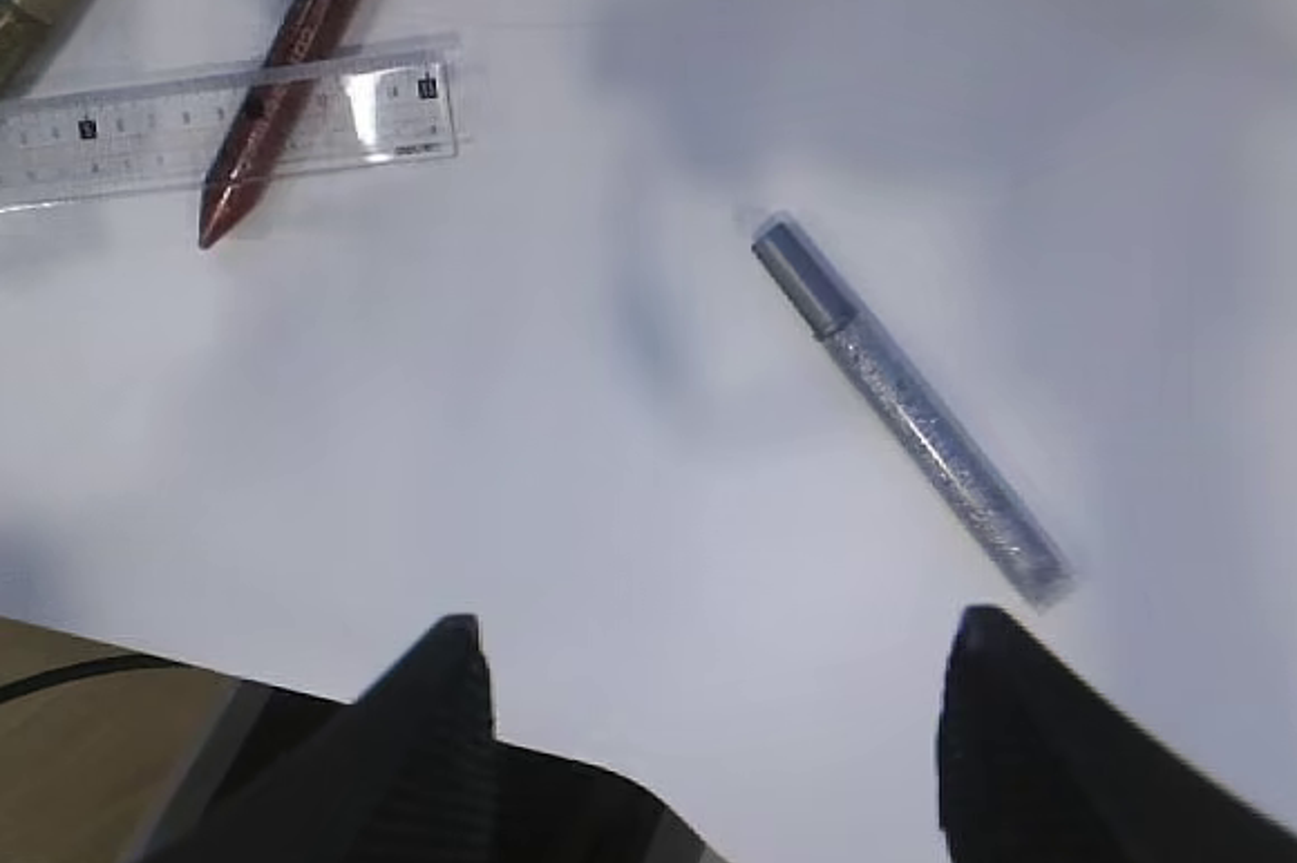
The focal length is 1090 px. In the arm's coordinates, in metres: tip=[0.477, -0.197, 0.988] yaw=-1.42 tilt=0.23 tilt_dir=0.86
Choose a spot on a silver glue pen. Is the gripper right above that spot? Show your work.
Silver glue pen: at (915, 414)
Spot straight below the gripper: (800, 330)
Error right in the picture ≈ 0.032 m
Error up in the picture ≈ -0.020 m
Picture right, in the arm's axes = (cos(yaw), sin(yaw)) = (cos(-1.42), sin(-1.42)) = (0.150, -0.989)
Picture up, in the arm's axes = (-sin(yaw), cos(yaw)) = (0.989, 0.150)
Move = error right · picture right + error up · picture up = 0.032 · (0.150, -0.989) + (-0.020) · (0.989, 0.150) = (-0.015, -0.035) m
New position = tip + move = (0.477, -0.197) + (-0.015, -0.035) = (0.462, -0.232) m
Distance to move = √((-0.015)² + (-0.035)²) = 0.038 m
Lined up (within 0.02 m)? 0.038 ≥ 0.02, so no
